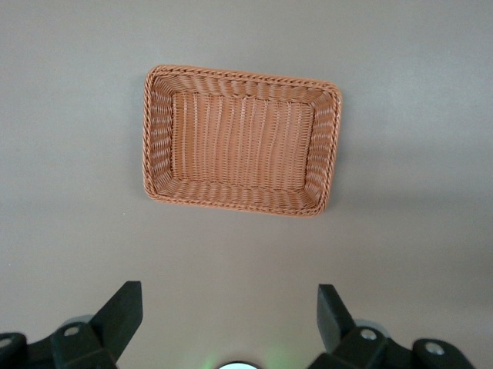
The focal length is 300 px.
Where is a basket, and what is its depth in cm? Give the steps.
Location: (236, 140)
Endpoints: (144, 130), (335, 151)
Apparent span = √((335 − 144)² + (151 − 130)²) = 192 px
Real span ≈ 34.3 cm
Distance = focal length × real span ÷ apparent span = 300 × 34.3 ÷ 192 = 53.6 cm
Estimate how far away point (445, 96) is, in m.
0.568
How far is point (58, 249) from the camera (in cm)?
64.8
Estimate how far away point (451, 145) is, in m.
0.588
